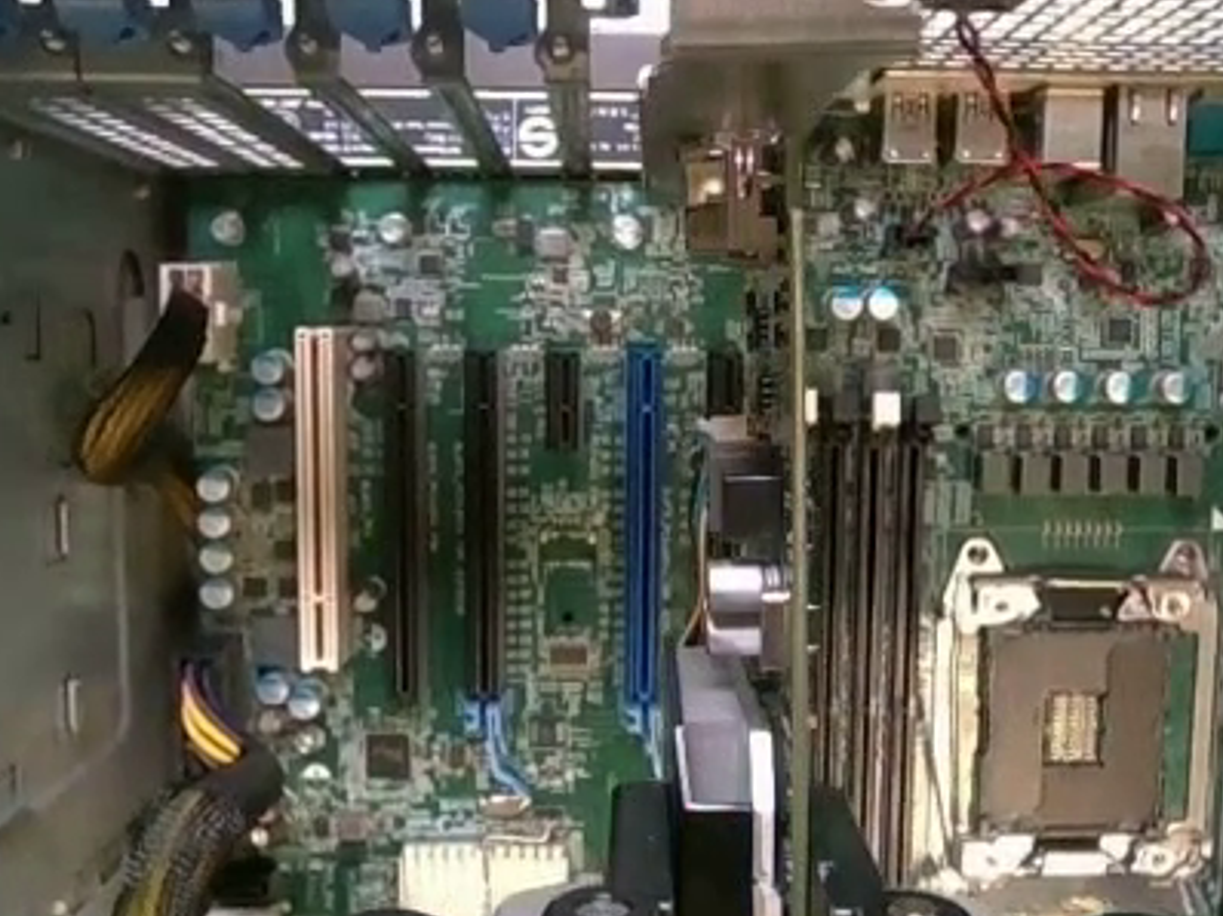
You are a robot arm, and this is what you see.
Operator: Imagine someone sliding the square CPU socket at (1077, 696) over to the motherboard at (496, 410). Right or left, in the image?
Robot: left
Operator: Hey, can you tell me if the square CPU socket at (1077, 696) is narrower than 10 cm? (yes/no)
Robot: yes
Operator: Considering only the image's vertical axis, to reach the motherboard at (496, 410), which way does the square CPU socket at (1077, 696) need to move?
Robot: up
